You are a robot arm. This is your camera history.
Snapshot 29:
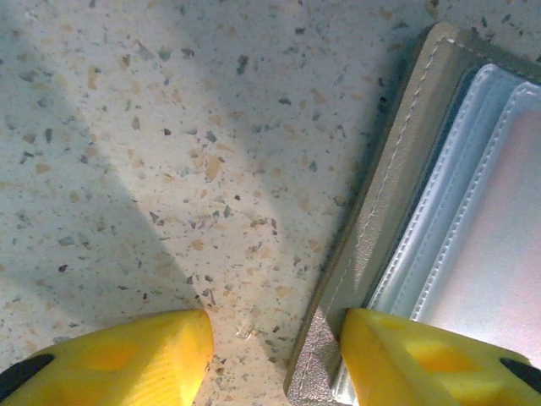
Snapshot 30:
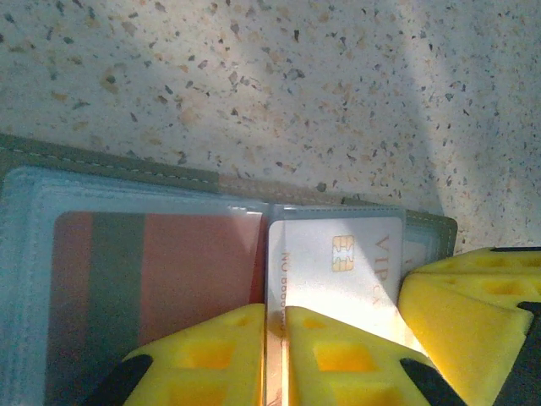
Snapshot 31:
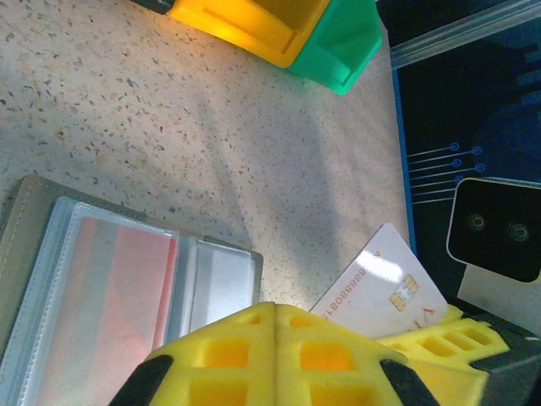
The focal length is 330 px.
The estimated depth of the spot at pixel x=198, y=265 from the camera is 19 cm.
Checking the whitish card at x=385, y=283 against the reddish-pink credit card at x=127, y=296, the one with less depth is the whitish card.
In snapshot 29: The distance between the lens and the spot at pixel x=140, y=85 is 7 cm.
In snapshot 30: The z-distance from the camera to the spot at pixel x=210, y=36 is 9 cm.
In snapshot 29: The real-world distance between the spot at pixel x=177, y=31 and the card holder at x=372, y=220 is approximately 6 cm.
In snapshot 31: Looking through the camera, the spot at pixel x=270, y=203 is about 27 cm away.
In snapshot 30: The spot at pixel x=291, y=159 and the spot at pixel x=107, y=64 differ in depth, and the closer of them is the spot at pixel x=107, y=64.
